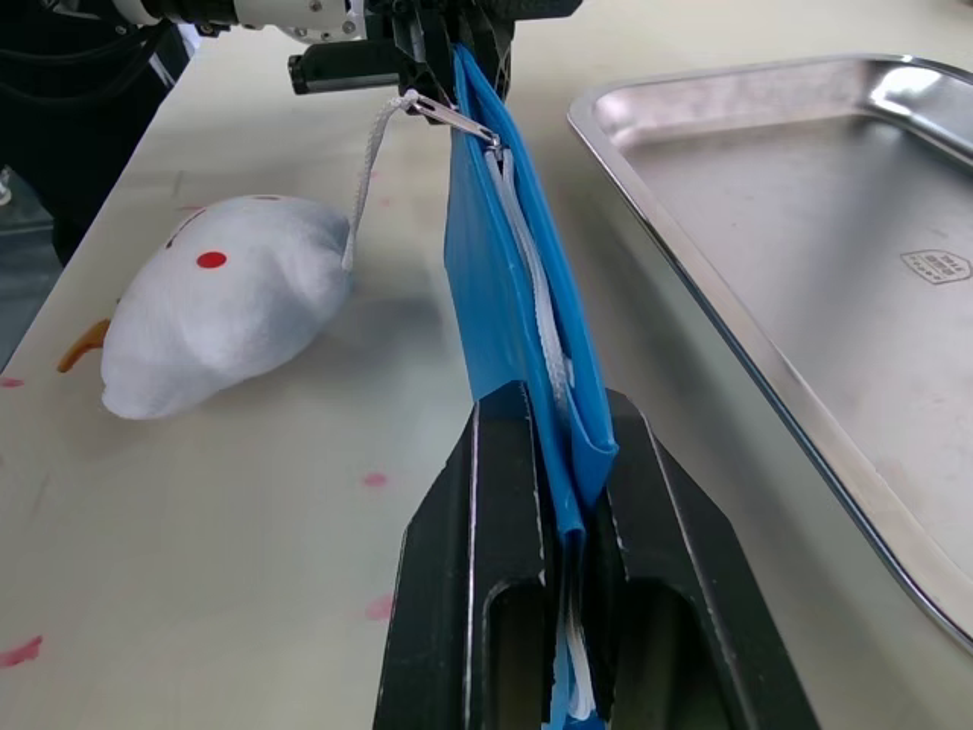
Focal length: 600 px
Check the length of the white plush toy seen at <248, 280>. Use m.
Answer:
Looks like 0.087 m.
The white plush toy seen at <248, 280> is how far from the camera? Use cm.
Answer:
The camera is 17.3 cm from the white plush toy seen at <248, 280>.
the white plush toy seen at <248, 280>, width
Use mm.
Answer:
Best guess: 49 mm.
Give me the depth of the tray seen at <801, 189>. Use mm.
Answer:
The depth is 277 mm.
